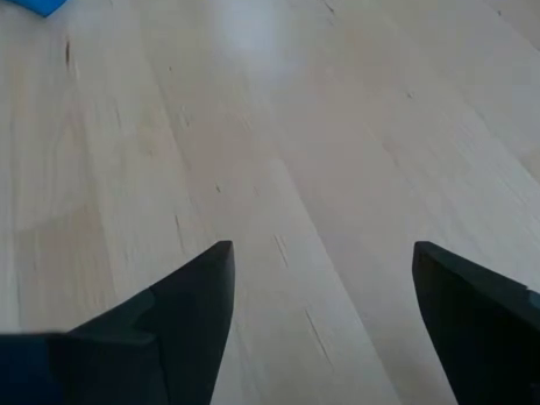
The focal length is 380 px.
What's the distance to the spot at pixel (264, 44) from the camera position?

22 centimetres

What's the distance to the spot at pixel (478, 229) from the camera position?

15 centimetres

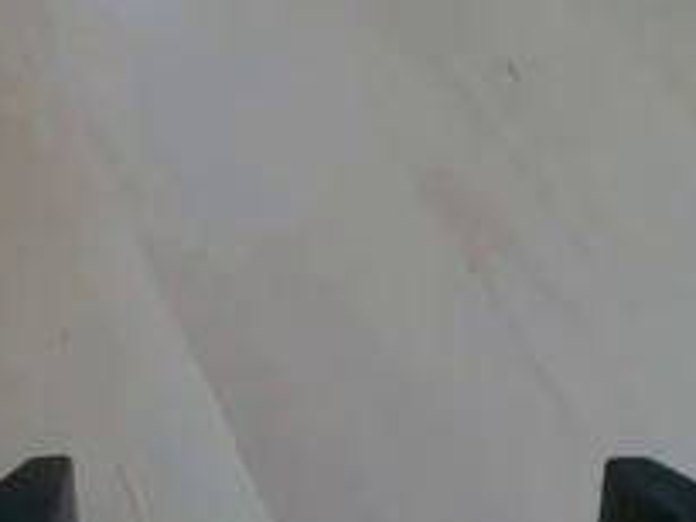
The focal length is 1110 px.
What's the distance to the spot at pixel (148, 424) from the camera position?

17 centimetres

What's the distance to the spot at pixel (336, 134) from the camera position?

19 centimetres

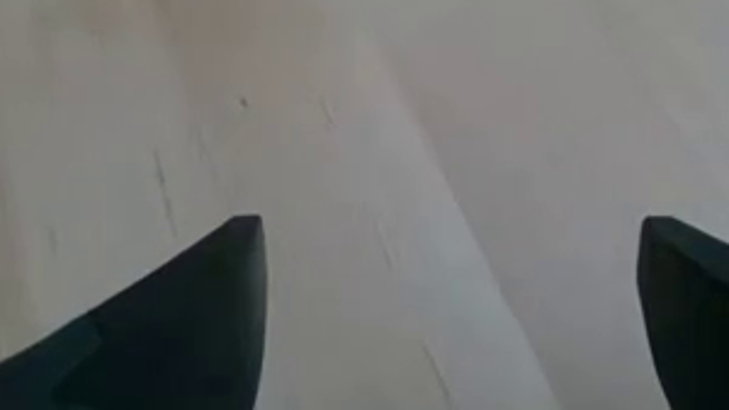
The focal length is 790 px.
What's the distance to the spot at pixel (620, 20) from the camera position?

17 centimetres

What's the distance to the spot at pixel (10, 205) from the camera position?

18 centimetres

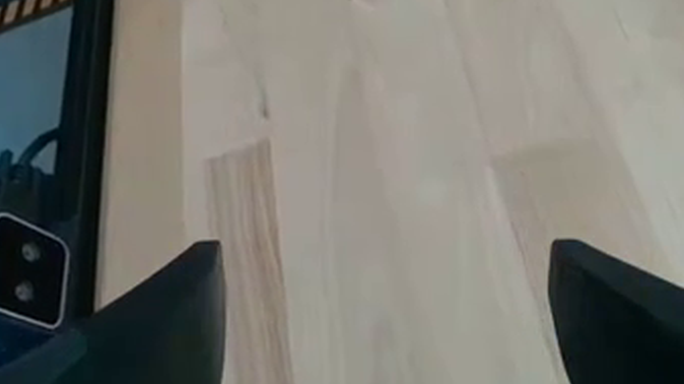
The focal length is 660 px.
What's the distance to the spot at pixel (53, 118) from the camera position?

37 centimetres

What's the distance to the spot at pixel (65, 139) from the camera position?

35 centimetres

